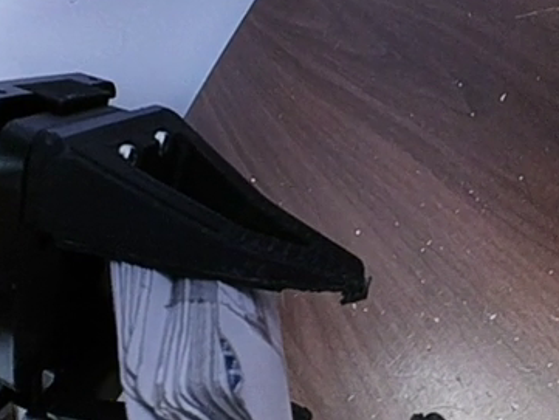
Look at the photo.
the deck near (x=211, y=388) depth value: 0.078 m
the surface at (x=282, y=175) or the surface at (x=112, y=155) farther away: the surface at (x=282, y=175)
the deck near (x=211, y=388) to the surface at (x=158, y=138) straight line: 0.077 m
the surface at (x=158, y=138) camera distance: 0.136 m
